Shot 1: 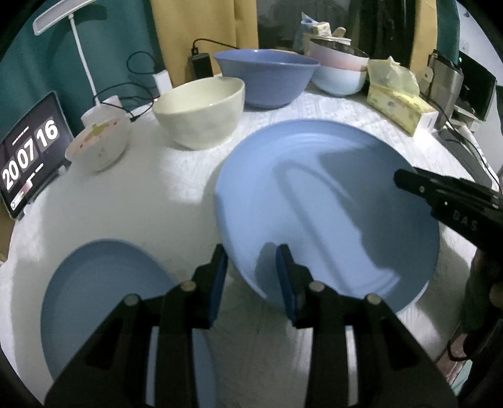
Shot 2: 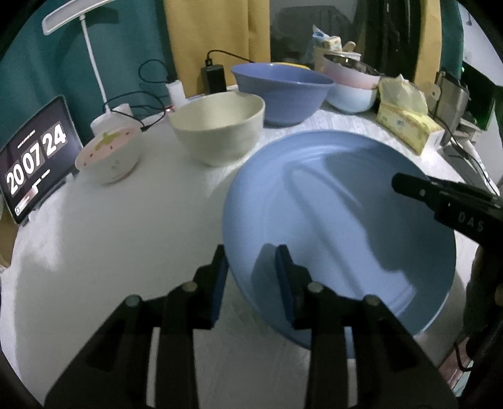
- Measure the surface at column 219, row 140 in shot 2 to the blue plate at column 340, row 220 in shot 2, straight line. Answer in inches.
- 5.5 in
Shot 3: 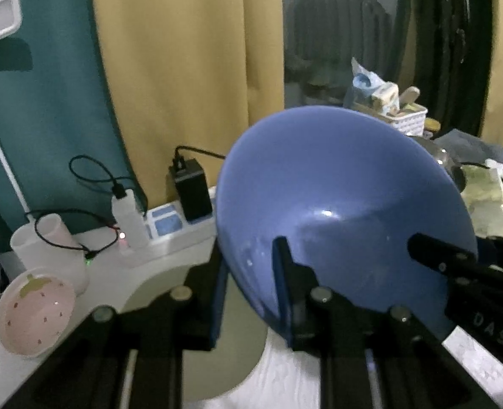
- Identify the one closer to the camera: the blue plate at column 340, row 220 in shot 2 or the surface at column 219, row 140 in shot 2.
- the blue plate at column 340, row 220 in shot 2
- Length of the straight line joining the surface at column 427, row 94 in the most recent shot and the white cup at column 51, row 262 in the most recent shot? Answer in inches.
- 46.8 in
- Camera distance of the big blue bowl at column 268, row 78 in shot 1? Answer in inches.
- 8.4 in
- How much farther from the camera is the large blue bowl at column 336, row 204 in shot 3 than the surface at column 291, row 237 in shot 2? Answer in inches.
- 2.5 in
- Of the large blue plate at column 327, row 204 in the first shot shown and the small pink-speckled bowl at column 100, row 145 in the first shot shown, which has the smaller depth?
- the large blue plate
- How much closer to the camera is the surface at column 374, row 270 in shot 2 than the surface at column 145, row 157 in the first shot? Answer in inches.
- 4.7 in
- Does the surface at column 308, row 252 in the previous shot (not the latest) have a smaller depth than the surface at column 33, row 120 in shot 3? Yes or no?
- yes
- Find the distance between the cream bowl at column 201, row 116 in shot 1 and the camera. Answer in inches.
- 7.0 in
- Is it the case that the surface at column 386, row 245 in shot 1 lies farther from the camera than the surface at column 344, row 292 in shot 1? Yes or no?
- yes
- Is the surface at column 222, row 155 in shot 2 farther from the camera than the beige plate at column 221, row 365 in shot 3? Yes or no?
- yes
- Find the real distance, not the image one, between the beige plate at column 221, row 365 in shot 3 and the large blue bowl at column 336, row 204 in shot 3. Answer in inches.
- 5.9 in
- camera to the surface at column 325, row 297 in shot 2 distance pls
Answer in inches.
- 2.6 in
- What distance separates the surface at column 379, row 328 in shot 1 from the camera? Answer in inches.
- 1.8 in
